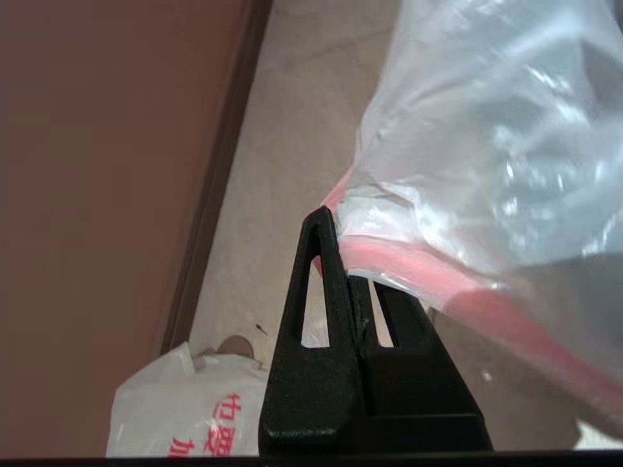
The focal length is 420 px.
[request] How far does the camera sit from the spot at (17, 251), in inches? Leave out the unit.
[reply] 14.0
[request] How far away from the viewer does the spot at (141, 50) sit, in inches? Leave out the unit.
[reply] 18.8
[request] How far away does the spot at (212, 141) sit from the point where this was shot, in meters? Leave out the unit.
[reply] 0.560
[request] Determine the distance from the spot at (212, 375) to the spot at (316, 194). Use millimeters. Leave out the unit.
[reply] 214
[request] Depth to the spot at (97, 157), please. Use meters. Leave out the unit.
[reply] 0.423
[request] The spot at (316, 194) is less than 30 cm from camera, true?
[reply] No.
